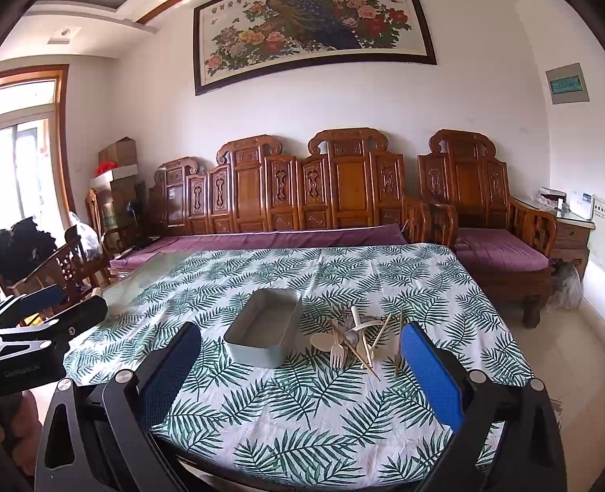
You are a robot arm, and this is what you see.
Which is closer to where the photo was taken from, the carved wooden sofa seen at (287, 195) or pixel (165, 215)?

carved wooden sofa seen at (287, 195)

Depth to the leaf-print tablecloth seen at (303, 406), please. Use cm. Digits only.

33

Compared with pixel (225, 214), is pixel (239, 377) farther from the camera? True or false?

false

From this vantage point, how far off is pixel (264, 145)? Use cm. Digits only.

159

